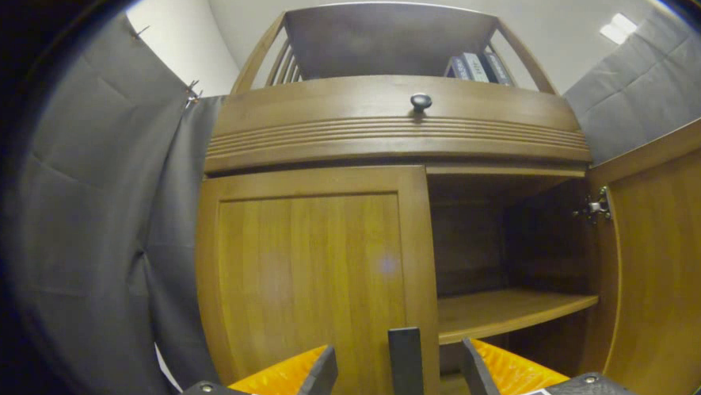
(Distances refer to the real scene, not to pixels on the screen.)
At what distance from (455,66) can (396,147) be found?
0.509 meters

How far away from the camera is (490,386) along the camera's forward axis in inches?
2.65

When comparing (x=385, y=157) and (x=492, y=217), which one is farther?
(x=492, y=217)

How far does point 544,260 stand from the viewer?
40.2 centimetres

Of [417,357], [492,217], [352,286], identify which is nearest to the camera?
[417,357]

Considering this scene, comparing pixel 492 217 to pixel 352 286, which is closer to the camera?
pixel 352 286

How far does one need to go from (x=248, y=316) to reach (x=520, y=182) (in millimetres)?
452

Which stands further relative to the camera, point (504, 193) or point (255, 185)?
point (504, 193)

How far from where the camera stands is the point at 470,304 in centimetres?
38.9

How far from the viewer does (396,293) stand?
0.834 ft

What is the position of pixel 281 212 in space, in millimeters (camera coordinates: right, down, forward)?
(-82, 18, 293)

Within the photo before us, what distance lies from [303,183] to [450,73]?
62.1 cm

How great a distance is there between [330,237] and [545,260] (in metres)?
0.453

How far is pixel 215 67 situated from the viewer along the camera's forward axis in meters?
1.697

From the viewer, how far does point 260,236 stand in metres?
0.286

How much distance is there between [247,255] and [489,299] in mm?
444

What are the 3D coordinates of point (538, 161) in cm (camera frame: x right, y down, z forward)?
(27.2, -6.8, 29.6)

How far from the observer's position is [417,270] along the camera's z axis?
10.22 inches

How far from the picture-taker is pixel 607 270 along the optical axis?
21.7cm

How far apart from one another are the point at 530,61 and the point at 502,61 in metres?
0.169

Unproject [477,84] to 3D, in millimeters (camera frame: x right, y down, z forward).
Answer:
(198, -219, 343)

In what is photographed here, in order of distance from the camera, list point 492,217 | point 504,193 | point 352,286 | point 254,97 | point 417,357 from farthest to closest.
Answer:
point 492,217 > point 504,193 > point 254,97 > point 352,286 > point 417,357

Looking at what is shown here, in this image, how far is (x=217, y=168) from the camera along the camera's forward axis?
0.317 meters
